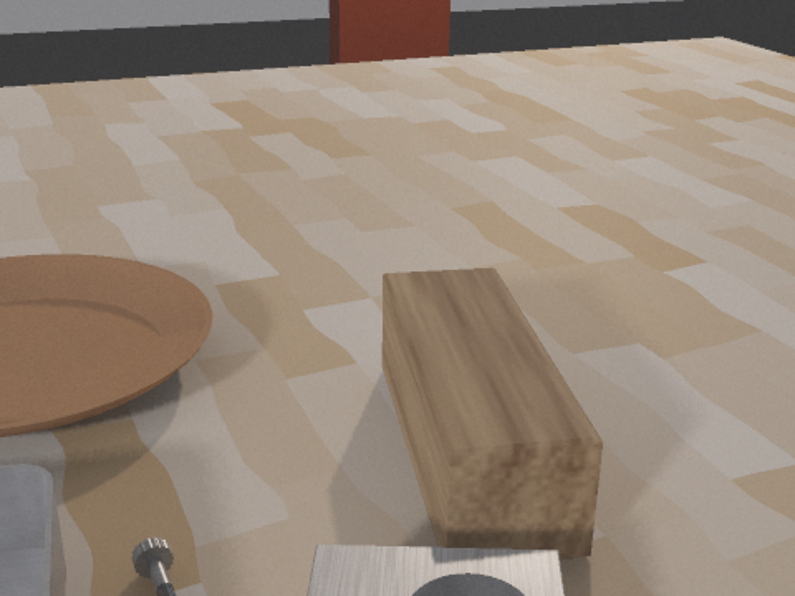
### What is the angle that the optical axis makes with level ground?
25°

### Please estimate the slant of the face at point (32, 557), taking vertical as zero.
89°

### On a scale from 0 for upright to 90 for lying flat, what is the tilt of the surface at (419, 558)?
90°

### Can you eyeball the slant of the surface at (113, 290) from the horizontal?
31°

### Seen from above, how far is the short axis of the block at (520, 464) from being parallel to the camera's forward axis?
81°

